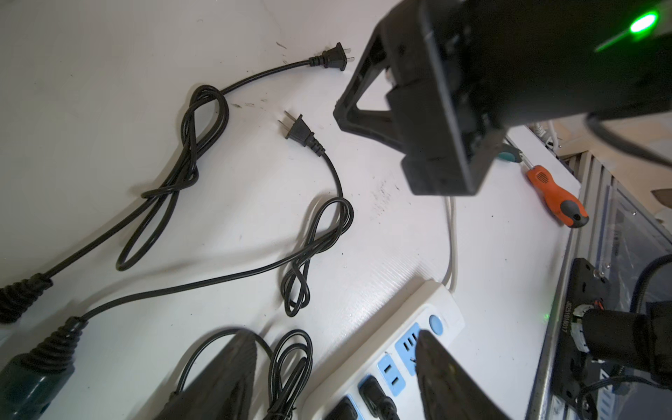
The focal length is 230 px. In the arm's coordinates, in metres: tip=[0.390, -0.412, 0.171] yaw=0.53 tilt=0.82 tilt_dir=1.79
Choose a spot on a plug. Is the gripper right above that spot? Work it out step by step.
Plug: at (332, 58)
Spot straight below the gripper: (288, 309)
Error right in the image ~ 0.036 m
Error up in the image ~ 0.271 m
Image right, in the arm's axes = (cos(yaw), sin(yaw)) = (cos(0.53), sin(0.53)) = (0.863, 0.506)
Image up, in the arm's axes = (-sin(yaw), cos(yaw)) = (-0.506, 0.863)
Move = error right * image right + error up * image up = 0.036 * (0.863, 0.506) + 0.271 * (-0.506, 0.863) = (-0.106, 0.252) m
New position = tip + move = (0.390, -0.412) + (-0.106, 0.252) = (0.284, -0.160) m
Length of the move = sqrt((-0.106)**2 + 0.252**2) = 0.273 m
Lined up (within 0.02 m)? 0.273 >= 0.02, so no
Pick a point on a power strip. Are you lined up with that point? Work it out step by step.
Power strip: at (383, 359)
Spot straight below the gripper: (288, 309)
Error right in the image ~ 0.089 m
Error up in the image ~ -0.042 m
Image right, in the arm's axes = (cos(yaw), sin(yaw)) = (cos(0.53), sin(0.53)) = (0.863, 0.506)
Image up, in the arm's axes = (-sin(yaw), cos(yaw)) = (-0.506, 0.863)
Move = error right * image right + error up * image up = 0.089 * (0.863, 0.506) + (-0.042) * (-0.506, 0.863) = (0.098, 0.009) m
New position = tip + move = (0.390, -0.412) + (0.098, 0.009) = (0.488, -0.403) m
Length of the move = sqrt(0.098**2 + 0.009**2) = 0.098 m
Lined up (within 0.02 m)? 0.098 >= 0.02, so no
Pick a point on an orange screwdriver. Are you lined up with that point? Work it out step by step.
Orange screwdriver: at (565, 206)
Spot straight below the gripper: (288, 309)
Error right in the image ~ 0.404 m
Error up in the image ~ 0.127 m
Image right, in the arm's axes = (cos(yaw), sin(yaw)) = (cos(0.53), sin(0.53)) = (0.863, 0.506)
Image up, in the arm's axes = (-sin(yaw), cos(yaw)) = (-0.506, 0.863)
Move = error right * image right + error up * image up = 0.404 * (0.863, 0.506) + 0.127 * (-0.506, 0.863) = (0.284, 0.314) m
New position = tip + move = (0.390, -0.412) + (0.284, 0.314) = (0.674, -0.098) m
Length of the move = sqrt(0.284**2 + 0.314**2) = 0.423 m
Lined up (within 0.02 m)? 0.423 >= 0.02, so no
